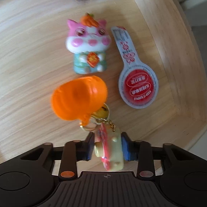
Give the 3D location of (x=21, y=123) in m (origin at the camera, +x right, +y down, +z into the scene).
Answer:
(-0.101, 0.025, 0.142)

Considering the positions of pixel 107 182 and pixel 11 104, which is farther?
pixel 11 104

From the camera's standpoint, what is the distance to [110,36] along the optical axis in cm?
15.8

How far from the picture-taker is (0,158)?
0.446 ft

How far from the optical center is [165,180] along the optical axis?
0.171 ft

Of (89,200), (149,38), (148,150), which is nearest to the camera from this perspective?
(89,200)

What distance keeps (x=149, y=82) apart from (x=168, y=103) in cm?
6.0

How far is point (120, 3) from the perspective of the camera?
151mm

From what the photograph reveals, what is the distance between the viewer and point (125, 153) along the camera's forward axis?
0.359 ft

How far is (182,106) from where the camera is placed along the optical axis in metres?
0.197

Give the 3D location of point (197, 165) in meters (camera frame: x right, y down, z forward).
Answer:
(0.054, 0.036, 0.057)

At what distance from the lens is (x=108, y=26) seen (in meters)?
0.155

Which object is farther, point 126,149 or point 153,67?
point 153,67

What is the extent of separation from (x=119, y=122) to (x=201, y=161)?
12.2cm

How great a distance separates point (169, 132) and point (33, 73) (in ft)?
0.672

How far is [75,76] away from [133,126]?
10.4 centimetres

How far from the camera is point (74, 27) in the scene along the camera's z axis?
13.1cm

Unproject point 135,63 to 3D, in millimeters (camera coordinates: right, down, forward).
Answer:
(41, -51, 162)

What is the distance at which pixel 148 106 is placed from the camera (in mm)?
187

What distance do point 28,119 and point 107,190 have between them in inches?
5.25

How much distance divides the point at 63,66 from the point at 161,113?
0.516 feet

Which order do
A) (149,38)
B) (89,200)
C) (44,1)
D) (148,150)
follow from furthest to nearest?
(149,38) → (44,1) → (148,150) → (89,200)

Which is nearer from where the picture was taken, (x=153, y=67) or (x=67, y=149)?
(x=67, y=149)
